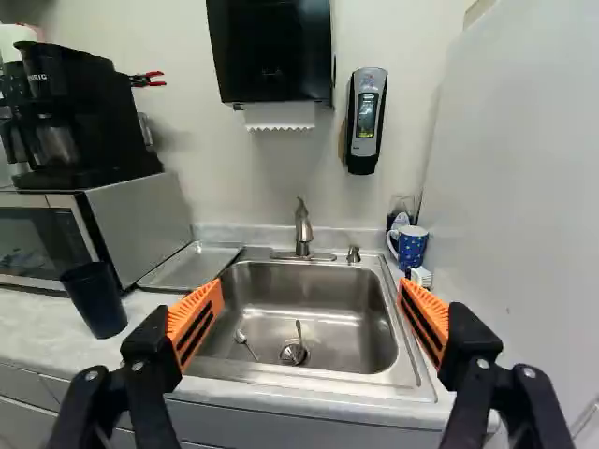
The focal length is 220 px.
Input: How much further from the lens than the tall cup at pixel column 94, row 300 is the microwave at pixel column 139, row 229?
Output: It's 21.1 cm farther away.
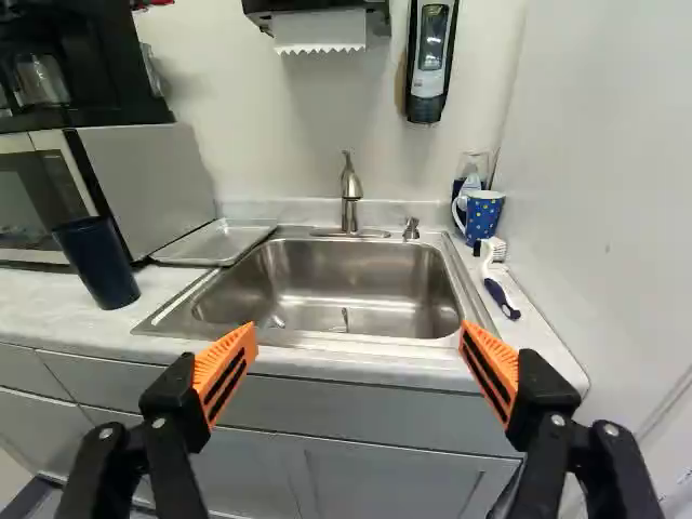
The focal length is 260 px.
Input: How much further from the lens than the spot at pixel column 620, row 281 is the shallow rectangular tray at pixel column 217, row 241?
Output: It's 48.7 cm farther away.
